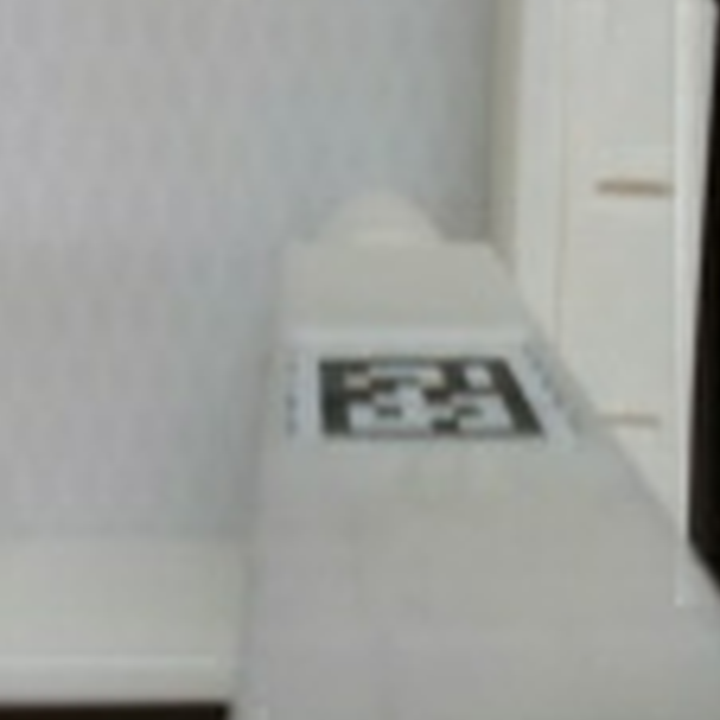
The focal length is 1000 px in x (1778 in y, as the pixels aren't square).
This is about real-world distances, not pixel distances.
Tell me how far it is between the spot at pixel [22, 385] and the spot at pixel [417, 238].
Answer: 70 millimeters
Tell me how far it is between the spot at pixel [557, 98] and the spot at pixel [455, 684].
Answer: 93 millimeters
Tell me how far it is between the spot at pixel [653, 532] and the spot at pixel [436, 92].
Answer: 102 millimeters
Quick one: depth of the spot at pixel [417, 238]?
Answer: 168 millimeters
Work out how far the spot at pixel [436, 92] is from the camera's viewpoint.
Answer: 172 millimeters
Is it the case that the spot at pixel [557, 98] is closer to the camera than the spot at pixel [653, 532]?
Answer: no
